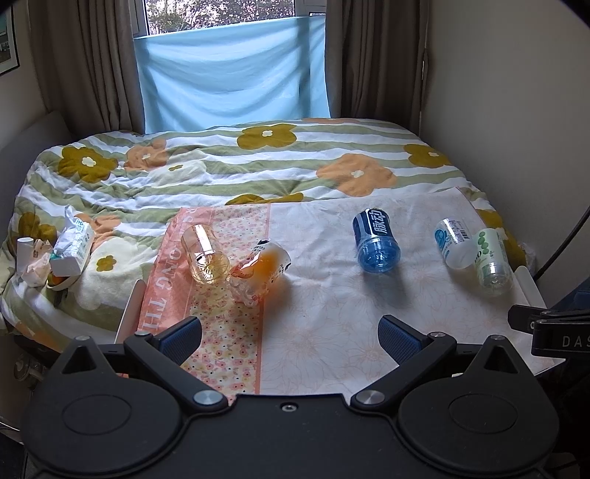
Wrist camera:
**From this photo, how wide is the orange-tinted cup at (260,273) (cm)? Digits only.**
4.9

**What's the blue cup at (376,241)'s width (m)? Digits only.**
0.058

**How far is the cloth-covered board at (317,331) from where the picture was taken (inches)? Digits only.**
13.8

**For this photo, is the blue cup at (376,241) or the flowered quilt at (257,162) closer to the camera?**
blue cup

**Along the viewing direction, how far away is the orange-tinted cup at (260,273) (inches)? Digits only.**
13.9

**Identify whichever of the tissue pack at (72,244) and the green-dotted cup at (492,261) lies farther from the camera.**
tissue pack

